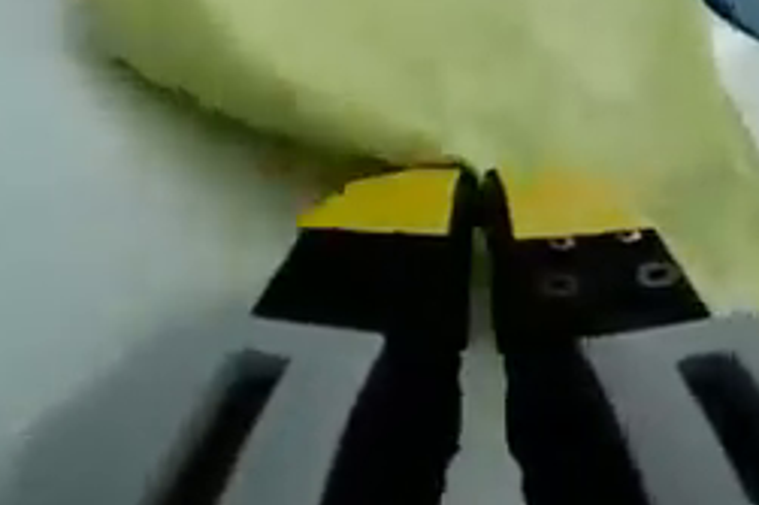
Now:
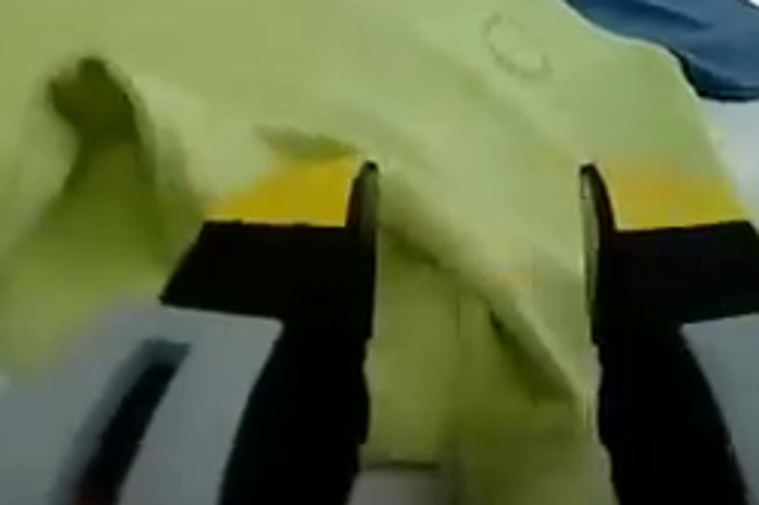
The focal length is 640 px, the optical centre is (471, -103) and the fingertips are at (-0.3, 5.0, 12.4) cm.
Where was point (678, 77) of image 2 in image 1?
out of view
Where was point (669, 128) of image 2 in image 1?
[673, 9]
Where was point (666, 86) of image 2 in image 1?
out of view
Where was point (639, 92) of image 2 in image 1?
out of view
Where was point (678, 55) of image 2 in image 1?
out of view
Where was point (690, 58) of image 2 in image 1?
out of view
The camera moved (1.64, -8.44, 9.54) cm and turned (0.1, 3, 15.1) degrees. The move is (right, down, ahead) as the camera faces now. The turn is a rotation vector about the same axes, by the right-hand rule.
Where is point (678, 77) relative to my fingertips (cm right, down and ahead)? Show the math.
In image 1: out of view, so can't triangulate
Depth by eye ≈ 28.8 cm
Right of the camera ≈ 10.0 cm
Down from the camera ≈ 8.7 cm
Offset = (right, down, depth) - fingertips = (10.0, 8.7, 28.8) - (-0.3, 5.0, 12.4) = (10.3, 3.7, 16.4) cm
Between the fingers? no
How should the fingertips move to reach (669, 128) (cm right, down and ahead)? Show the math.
In image 1: (673, 9)
Lens distortion: too large to triangulate
Depth by eye ≈ 26.3 cm
Right of the camera ≈ 8.9 cm
Down from the camera ≈ 10.4 cm
Offset = (right, down, depth) - fingertips = (8.9, 10.4, 26.3) - (-0.3, 5.0, 12.4) = (9.2, 5.4, 13.9) cm
Between the fingers? no
